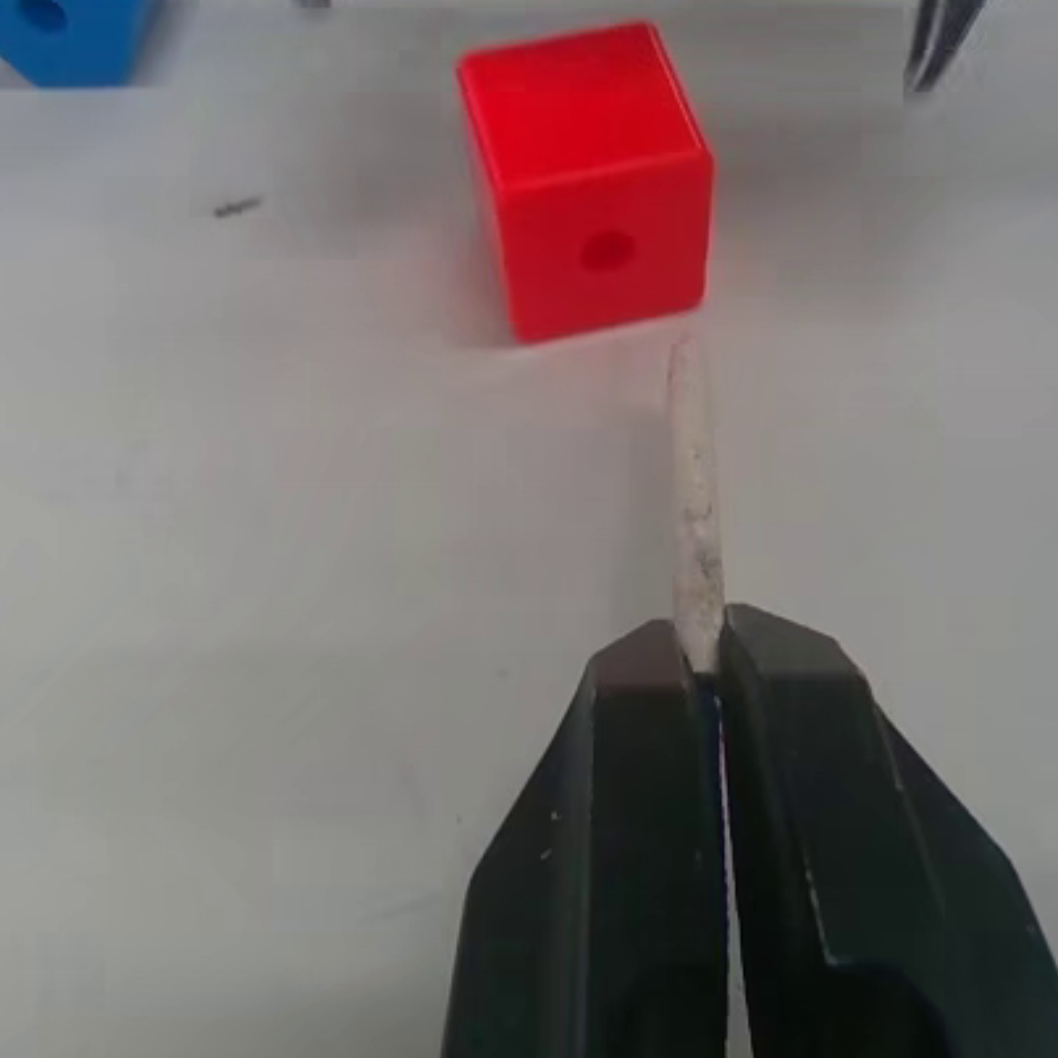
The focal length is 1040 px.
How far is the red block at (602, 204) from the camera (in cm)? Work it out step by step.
True size ~ 3.8 cm
Edges: (568, 39), (627, 321)
Apparent size = sqrt((627 - 568)**2 + (321 - 39)**2) = 288 px
Distance = focal length * true size / apparent size = 1040 * 3.8 / 288 = 13.7 cm
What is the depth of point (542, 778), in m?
0.074
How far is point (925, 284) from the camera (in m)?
0.153
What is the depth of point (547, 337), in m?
0.148
